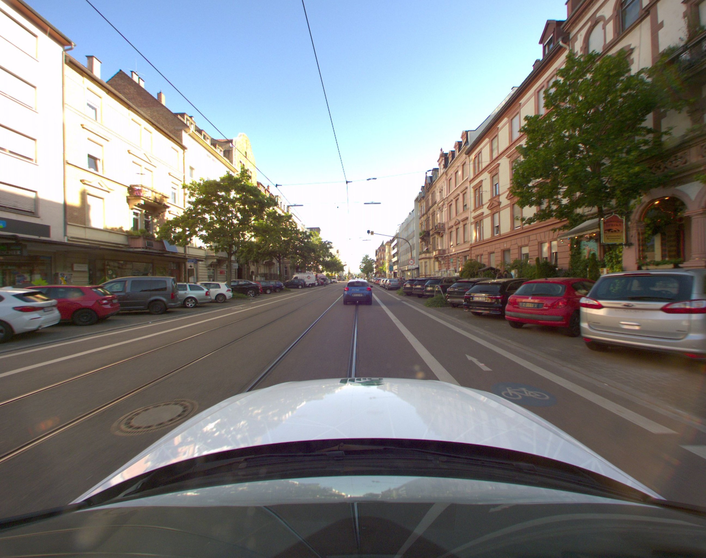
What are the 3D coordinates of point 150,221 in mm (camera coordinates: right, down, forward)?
(-17504, -4647, 22244)

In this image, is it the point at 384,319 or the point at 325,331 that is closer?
the point at 325,331

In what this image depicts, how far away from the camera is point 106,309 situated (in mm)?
9866

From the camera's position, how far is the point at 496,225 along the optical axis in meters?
24.6

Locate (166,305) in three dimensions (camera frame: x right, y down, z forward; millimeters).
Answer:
(-9221, 1351, 12743)

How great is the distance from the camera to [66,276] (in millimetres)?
15354

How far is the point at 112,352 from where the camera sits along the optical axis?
5800 mm

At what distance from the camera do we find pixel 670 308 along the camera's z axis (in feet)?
13.7

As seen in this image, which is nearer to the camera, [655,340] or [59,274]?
[655,340]

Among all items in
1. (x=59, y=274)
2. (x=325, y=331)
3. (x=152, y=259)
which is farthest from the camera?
(x=152, y=259)

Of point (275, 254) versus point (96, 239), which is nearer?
point (96, 239)

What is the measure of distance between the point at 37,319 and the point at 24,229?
28.3 feet

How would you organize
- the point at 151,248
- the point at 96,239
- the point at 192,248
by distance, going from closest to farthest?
the point at 96,239 < the point at 151,248 < the point at 192,248

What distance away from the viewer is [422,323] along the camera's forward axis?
30.0ft

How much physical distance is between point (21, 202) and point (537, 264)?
1109 inches

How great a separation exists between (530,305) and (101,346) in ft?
36.4

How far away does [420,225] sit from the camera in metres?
53.3

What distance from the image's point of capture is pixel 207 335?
7.38 m

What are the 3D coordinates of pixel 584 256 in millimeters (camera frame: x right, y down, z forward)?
(12662, -1135, 14751)

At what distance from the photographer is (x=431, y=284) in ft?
57.8

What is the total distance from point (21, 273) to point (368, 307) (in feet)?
59.7

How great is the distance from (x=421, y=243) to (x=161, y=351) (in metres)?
51.0

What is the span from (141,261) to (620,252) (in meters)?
30.0
